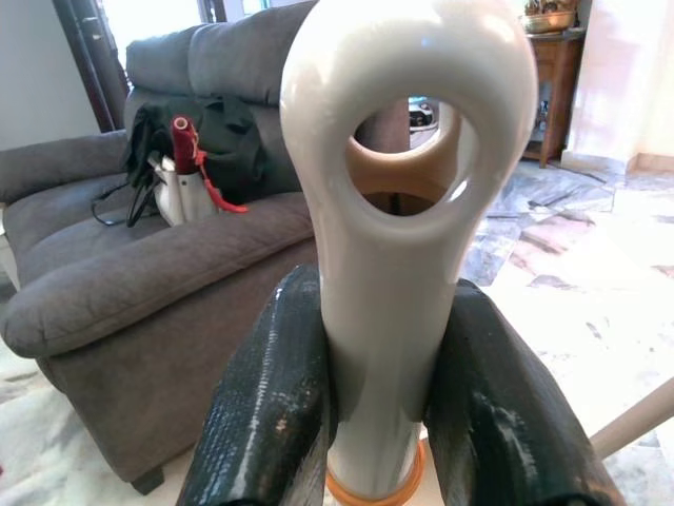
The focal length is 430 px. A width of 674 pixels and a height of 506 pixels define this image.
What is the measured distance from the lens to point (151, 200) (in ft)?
3.52

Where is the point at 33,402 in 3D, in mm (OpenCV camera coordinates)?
(-833, 415, 1164)

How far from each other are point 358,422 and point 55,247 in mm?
1197

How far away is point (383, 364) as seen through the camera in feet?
0.22

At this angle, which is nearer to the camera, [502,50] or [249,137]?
[502,50]

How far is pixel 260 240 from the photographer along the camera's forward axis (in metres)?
0.83

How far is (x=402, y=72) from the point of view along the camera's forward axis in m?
0.08

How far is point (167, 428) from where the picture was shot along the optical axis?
0.82 meters

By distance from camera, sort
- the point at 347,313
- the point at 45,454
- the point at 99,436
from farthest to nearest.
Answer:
the point at 45,454 > the point at 99,436 > the point at 347,313

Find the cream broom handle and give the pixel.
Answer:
(405, 211)

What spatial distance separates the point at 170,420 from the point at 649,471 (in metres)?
0.94

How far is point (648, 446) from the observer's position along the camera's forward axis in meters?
0.87

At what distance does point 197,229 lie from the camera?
0.83 m

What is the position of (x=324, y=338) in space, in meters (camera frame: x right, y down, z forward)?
(-0.002, 0.014, 0.068)

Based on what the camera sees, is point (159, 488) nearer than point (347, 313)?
No

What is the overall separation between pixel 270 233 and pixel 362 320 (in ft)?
2.60

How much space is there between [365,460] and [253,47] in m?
1.02

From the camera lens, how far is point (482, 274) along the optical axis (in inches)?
57.47
